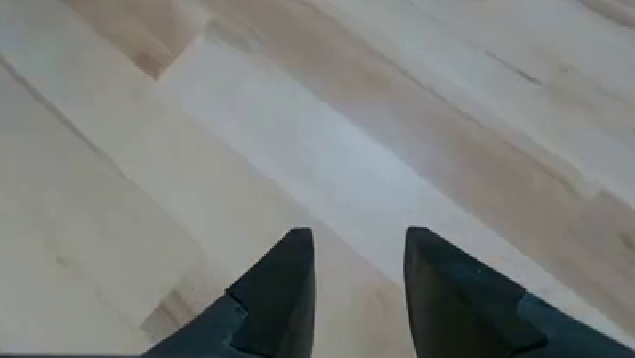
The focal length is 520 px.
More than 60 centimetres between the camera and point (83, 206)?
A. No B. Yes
A. No
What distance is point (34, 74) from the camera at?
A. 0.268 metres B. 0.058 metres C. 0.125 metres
A. 0.268 metres
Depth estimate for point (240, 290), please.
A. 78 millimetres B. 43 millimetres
A. 78 millimetres
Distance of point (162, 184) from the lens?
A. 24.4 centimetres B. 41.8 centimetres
A. 24.4 centimetres
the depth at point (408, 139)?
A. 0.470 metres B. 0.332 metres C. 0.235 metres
C. 0.235 metres
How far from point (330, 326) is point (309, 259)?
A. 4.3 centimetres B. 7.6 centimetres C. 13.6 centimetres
C. 13.6 centimetres
